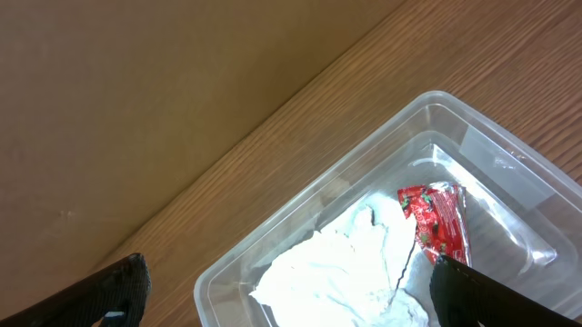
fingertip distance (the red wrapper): 0.26 m
